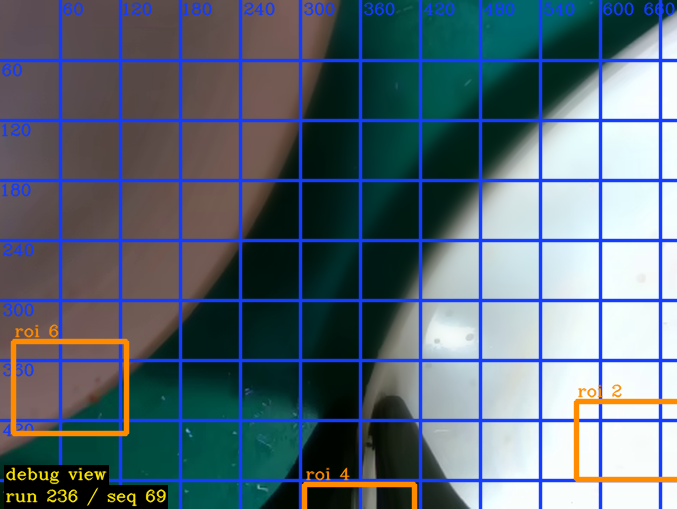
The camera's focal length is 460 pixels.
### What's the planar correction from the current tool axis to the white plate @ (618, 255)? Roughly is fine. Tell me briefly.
Go 5 cm right and 3 cm up.

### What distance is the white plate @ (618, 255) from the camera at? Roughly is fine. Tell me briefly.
9 cm, roughly.

